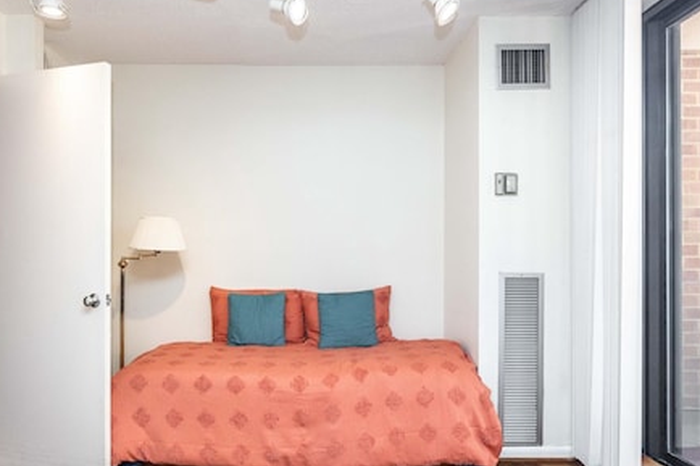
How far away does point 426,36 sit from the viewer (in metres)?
3.44

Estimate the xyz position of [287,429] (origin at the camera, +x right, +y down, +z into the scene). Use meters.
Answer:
(-0.34, 1.06, 2.82)

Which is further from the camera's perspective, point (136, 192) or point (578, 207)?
point (136, 192)

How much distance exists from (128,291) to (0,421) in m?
1.26

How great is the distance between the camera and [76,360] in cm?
262

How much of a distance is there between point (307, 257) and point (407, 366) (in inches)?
50.5

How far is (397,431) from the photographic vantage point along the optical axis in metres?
2.82

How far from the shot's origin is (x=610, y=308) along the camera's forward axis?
8.90ft

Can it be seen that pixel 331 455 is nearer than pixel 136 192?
Yes

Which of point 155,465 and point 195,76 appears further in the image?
point 195,76

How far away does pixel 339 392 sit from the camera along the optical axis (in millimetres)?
2853

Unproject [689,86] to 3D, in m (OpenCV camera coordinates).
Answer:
(1.64, -0.71, 2.70)

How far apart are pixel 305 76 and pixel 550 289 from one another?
2.25 metres

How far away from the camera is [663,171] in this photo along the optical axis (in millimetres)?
2818

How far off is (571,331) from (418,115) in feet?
6.06

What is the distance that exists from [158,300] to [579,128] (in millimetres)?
2999

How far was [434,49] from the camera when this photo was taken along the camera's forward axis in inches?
144

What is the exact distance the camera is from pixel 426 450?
281 centimetres

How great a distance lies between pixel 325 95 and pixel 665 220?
2.33 metres

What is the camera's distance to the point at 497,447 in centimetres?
287

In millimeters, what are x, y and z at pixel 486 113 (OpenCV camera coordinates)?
(791, -699, 3185)
